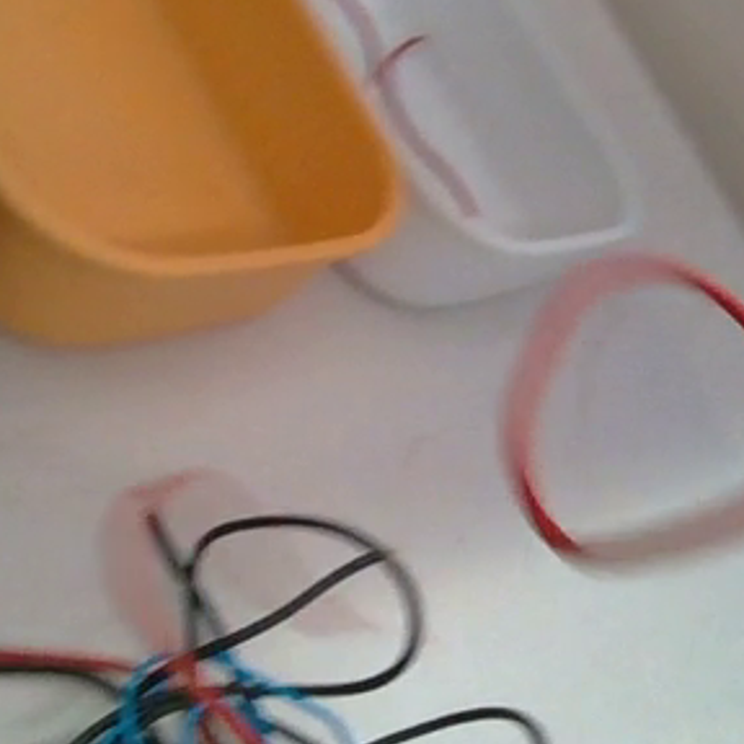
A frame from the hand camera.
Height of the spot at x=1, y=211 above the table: 2.3 inches
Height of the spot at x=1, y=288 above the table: 1.1 inches
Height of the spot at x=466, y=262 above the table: 1.9 inches
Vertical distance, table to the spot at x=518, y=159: 0.8 inches
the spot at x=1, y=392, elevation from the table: 0.0 inches
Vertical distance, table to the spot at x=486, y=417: 0.0 inches
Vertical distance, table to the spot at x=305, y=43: 2.3 inches
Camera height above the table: 10.2 inches
